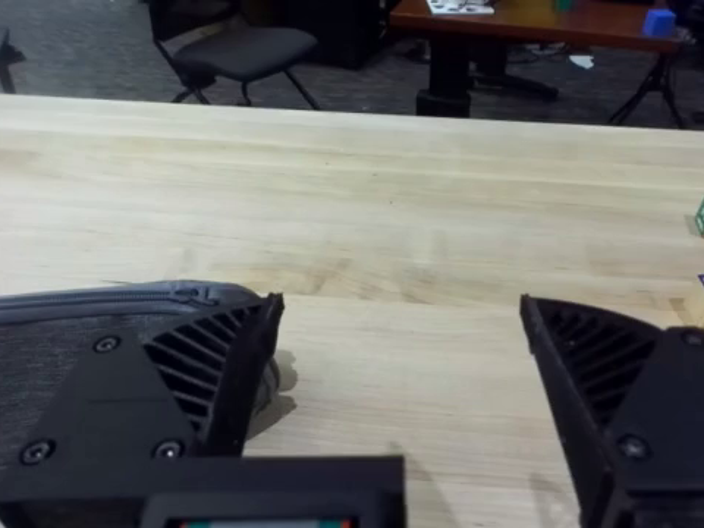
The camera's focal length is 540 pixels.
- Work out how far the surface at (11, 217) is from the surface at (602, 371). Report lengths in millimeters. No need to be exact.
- Best guess: 525 millimetres.
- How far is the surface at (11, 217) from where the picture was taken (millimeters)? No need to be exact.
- It's roughly 502 millimetres from the lens.
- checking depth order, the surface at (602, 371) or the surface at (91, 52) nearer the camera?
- The surface at (602, 371) is closest.
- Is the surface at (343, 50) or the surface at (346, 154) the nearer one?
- The surface at (346, 154), I think.
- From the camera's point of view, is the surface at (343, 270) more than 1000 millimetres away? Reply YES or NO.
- NO
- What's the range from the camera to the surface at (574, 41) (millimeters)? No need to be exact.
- About 1337 millimetres.
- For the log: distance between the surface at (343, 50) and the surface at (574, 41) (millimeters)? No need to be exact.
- My estimate is 1893 millimetres.
